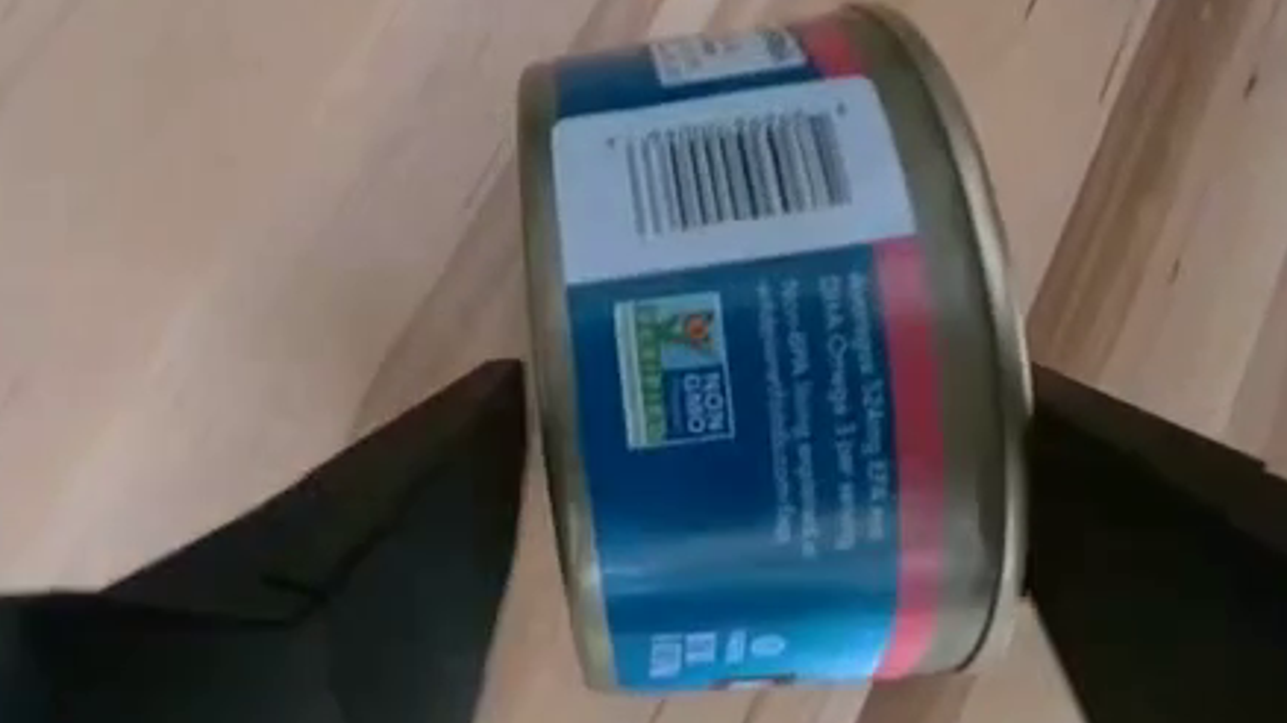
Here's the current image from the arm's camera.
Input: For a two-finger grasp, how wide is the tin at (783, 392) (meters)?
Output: Just about 0.046 meters.
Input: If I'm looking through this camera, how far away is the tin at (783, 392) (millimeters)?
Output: Depth: 86 millimeters.
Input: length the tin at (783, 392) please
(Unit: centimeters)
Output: Maybe 6.8 centimeters.
